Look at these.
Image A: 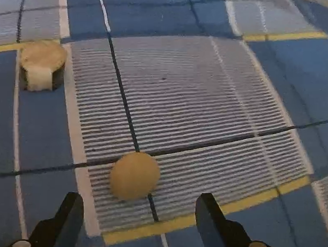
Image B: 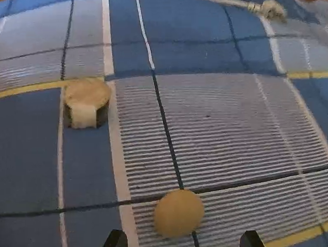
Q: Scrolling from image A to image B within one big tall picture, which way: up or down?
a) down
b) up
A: b
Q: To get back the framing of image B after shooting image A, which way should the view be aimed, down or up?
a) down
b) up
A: b
